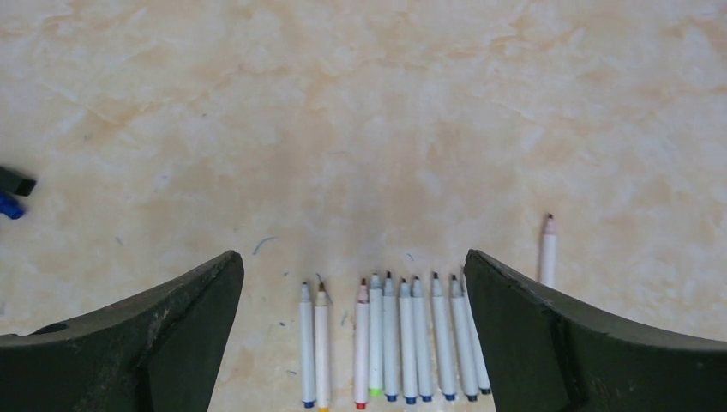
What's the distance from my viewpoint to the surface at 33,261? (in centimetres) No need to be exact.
It's about 26 cm away.

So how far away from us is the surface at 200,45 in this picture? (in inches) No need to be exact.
The surface at 200,45 sits about 11 in away.

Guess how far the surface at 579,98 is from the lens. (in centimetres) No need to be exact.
Around 29 cm.

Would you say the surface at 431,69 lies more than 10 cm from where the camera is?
yes

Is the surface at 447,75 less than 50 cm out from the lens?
yes

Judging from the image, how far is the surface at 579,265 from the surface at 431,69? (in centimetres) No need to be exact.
roughly 19 cm

